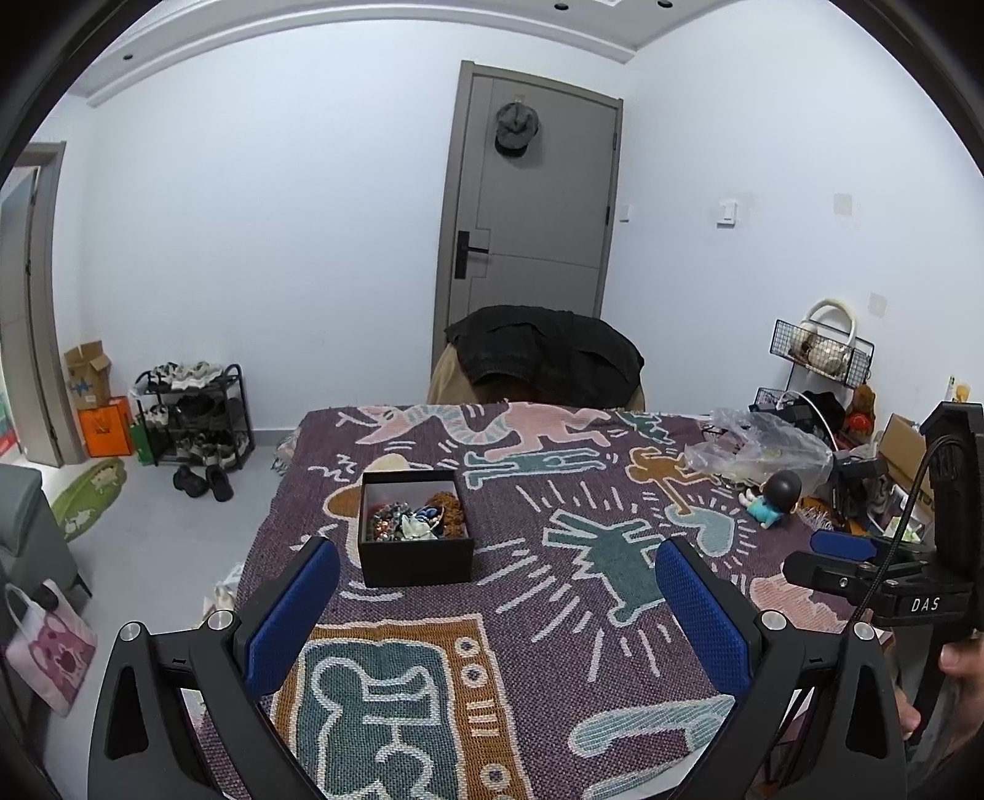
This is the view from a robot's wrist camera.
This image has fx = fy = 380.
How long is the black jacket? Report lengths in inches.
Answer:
19.3in
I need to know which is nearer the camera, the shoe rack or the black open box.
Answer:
the black open box
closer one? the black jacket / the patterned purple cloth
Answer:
the patterned purple cloth
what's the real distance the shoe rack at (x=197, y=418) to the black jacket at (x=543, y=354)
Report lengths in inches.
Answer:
66.5in
